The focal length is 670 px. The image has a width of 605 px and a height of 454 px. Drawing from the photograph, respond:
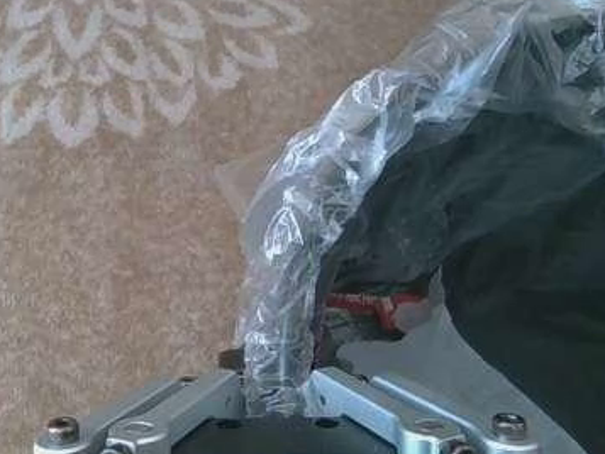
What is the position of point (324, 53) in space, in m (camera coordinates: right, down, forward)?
(0.019, -0.154, 0.594)

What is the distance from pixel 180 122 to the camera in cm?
53.6

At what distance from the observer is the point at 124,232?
48.4 cm

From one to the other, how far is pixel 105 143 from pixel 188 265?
124 mm

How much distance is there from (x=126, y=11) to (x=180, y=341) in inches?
12.16

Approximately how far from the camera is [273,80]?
57.1 cm

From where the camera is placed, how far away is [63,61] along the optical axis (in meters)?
0.543

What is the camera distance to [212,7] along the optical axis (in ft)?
1.964

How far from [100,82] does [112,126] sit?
0.047 m

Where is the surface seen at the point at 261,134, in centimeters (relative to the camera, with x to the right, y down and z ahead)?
(-3.4, -7.6, 54.4)

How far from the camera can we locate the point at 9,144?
1.639ft

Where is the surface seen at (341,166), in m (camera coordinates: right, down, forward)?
(0.009, -0.014, 0.156)

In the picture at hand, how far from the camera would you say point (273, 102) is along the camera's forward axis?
1.839 ft

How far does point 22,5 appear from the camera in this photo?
22.18 inches

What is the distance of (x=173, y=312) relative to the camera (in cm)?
46.3

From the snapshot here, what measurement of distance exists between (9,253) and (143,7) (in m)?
0.260
